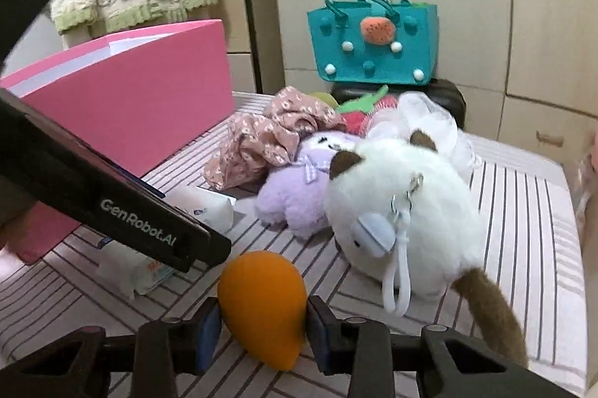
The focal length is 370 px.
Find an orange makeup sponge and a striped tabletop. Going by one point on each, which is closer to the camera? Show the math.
Orange makeup sponge: at (265, 301), depth: about 14.1 cm
Striped tabletop: at (512, 203), depth: about 22.1 cm
Compare the depths: 14.1 < 22.1
Closer to the camera: orange makeup sponge
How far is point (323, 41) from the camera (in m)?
0.802
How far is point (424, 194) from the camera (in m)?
0.138
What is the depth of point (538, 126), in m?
0.813
